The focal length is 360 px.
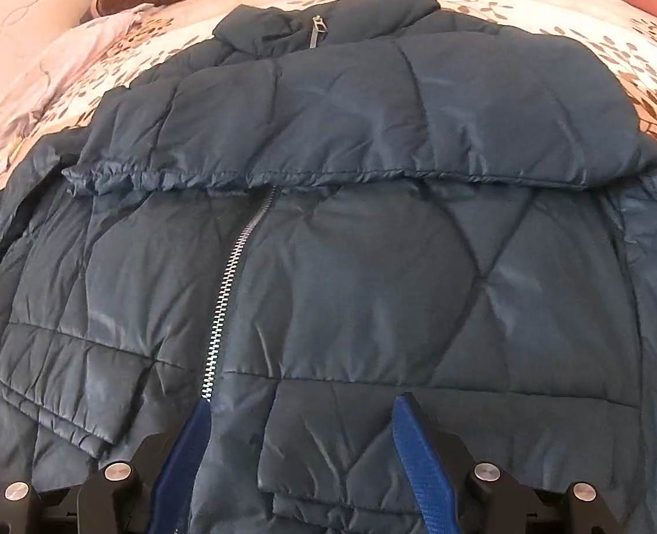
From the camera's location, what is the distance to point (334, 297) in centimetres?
15.3

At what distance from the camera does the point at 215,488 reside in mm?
121

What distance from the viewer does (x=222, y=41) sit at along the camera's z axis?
13.37 inches

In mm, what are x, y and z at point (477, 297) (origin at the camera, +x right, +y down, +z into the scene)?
(63, 11, 142)

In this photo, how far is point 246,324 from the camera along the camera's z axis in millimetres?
156

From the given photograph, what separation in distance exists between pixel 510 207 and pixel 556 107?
116 millimetres

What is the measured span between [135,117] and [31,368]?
0.680 feet

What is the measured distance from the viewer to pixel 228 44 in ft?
1.097

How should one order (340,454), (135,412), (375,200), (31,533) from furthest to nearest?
(375,200) > (135,412) > (340,454) > (31,533)

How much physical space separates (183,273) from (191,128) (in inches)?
4.46

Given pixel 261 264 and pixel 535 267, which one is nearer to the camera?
pixel 535 267

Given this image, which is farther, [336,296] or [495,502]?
[336,296]

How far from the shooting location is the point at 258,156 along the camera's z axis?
0.210 meters

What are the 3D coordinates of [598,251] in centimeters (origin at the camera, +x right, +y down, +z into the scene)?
(13.7, -1.3, 14.3)

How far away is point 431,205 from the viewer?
6.80 inches

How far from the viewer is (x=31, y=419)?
154mm

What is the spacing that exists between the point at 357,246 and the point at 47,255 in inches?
9.42

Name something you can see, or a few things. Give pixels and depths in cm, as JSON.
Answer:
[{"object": "silver zip", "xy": [232, 276], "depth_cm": 17.2}, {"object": "jacket", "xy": [359, 259], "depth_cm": 16.1}]
